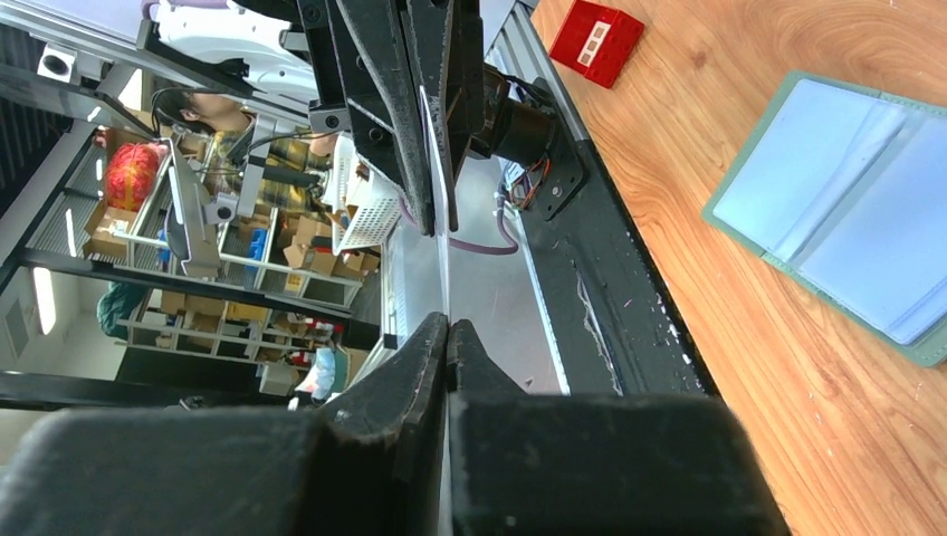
How far in the gripper's pointing direction does the outer cover @ column 918, row 354 lie beyond the fingertips? Give it in inches.
Answer:
Roughly 1.0 inches
Work out how far left or right the red block @ column 600, row 34 is from the claw. Give it in inches.
Answer:
Right 5.1 inches
what sideways move puts the gripper in line with the outer cover @ column 918, row 354? Give it in inches.
Answer:
Right 8.2 inches
Going 20 inches along the direction the fingers point: short of the red block @ column 600, row 34 still?
Answer:
No
